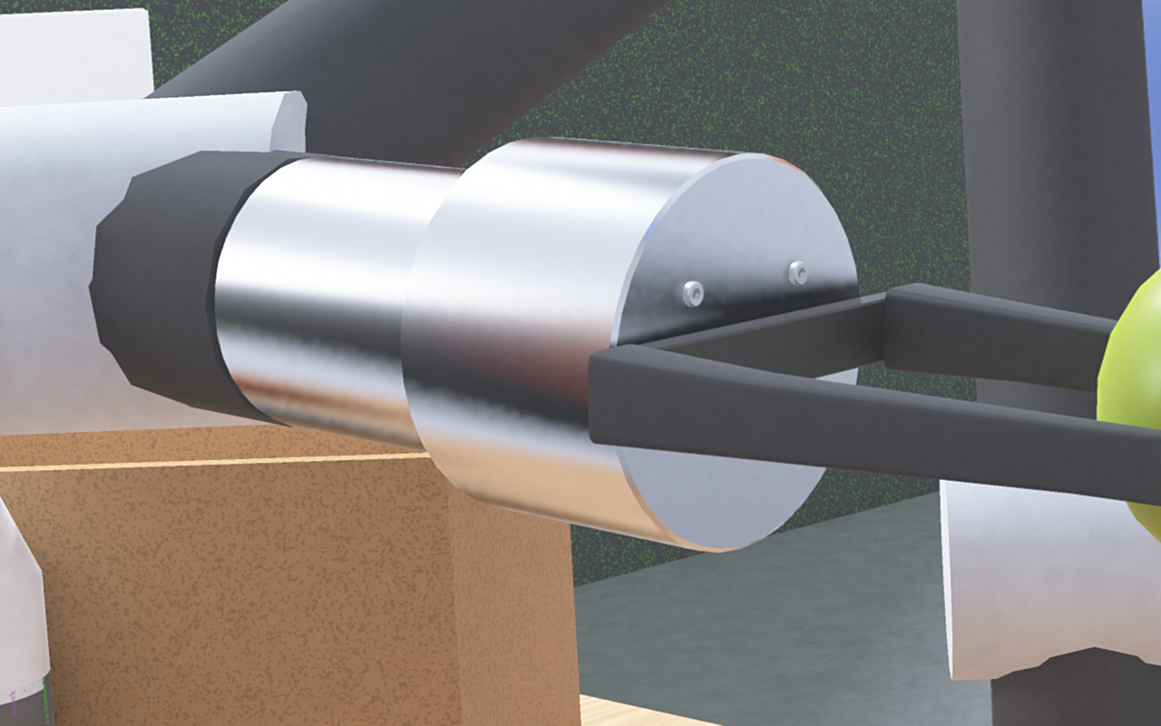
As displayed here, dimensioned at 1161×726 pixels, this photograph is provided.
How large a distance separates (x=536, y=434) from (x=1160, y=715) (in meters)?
0.41

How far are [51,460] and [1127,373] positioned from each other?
92.0 cm

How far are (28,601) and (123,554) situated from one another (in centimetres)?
5.1

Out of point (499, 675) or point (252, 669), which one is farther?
point (499, 675)

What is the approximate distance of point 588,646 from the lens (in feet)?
15.22

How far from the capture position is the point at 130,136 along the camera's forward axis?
63.2 cm

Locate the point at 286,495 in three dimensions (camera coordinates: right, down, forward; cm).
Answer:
(-11.0, 5.0, 97.0)

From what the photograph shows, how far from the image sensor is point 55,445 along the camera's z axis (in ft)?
4.21

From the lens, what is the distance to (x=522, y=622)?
1.12 meters

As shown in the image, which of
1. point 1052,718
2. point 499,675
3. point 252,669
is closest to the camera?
point 1052,718

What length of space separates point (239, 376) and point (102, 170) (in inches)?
2.76

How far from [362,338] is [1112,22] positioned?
0.42 m

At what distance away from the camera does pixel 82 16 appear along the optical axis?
300.3 centimetres

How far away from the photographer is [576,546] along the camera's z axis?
5.13 m

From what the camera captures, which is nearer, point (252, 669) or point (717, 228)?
point (717, 228)

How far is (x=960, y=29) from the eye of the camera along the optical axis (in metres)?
0.92

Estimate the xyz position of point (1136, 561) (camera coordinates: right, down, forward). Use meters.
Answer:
(0.179, 0.064, 0.839)

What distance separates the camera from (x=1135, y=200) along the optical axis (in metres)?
0.88

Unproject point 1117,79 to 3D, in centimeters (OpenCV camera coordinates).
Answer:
(18.3, -9.7, 88.7)

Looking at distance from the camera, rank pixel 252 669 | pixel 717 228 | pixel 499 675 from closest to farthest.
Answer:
pixel 717 228 → pixel 252 669 → pixel 499 675

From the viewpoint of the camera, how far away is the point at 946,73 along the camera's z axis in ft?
19.23

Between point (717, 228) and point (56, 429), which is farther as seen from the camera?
point (56, 429)

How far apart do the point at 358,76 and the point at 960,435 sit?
0.928 ft
